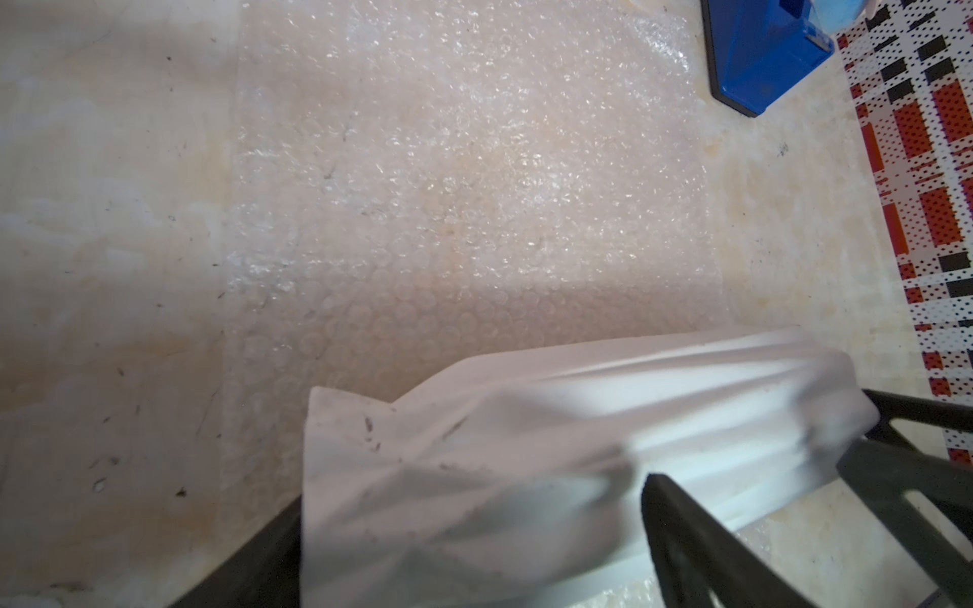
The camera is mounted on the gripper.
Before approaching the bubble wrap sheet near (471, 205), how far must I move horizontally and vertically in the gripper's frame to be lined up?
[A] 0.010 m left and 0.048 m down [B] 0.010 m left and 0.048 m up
B
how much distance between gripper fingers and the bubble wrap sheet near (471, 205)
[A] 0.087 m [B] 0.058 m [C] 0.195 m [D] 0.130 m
D
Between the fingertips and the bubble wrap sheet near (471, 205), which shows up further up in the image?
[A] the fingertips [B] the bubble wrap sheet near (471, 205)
B
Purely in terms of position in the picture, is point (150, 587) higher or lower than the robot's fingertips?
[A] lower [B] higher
A
